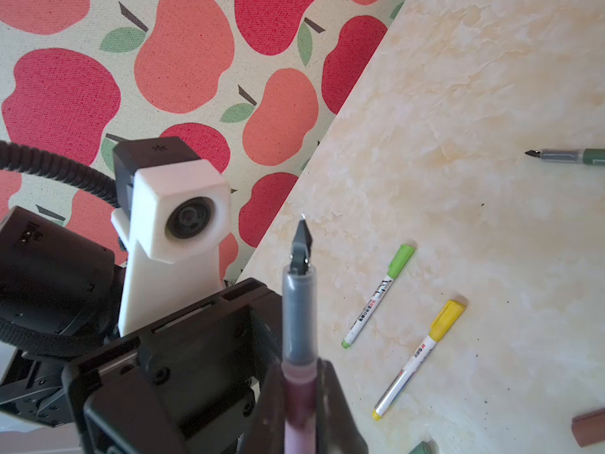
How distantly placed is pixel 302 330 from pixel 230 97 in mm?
534

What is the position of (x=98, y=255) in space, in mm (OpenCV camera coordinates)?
(-129, 16, 192)

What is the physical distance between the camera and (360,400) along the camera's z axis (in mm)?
353

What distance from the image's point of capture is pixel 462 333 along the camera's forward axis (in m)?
0.292

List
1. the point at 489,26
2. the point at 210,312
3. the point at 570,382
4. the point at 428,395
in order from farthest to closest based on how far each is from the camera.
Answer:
the point at 489,26, the point at 428,395, the point at 570,382, the point at 210,312

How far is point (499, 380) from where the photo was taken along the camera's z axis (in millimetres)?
259

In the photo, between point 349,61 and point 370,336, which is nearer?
point 370,336

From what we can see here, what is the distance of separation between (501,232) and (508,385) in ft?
0.397

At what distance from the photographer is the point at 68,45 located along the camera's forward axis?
0.420 metres

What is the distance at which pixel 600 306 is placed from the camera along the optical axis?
0.225 m

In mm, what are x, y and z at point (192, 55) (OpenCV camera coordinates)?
(-185, -270, 488)

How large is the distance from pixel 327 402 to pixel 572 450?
24.6 centimetres

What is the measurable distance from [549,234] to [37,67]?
65.1cm

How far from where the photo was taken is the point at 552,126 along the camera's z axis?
281 mm

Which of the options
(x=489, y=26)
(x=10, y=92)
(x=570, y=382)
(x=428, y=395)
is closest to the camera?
(x=570, y=382)

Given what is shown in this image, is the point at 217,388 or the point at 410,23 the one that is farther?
the point at 410,23

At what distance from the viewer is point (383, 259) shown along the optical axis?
38.4 centimetres

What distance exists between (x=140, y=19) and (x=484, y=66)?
19.21 inches

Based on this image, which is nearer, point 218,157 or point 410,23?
point 410,23

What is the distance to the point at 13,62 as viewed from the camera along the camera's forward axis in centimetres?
40.7

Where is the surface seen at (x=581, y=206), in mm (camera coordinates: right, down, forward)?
(227, -16, 248)

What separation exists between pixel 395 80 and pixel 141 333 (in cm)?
47.6

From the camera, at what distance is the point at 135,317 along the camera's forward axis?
0.482ft
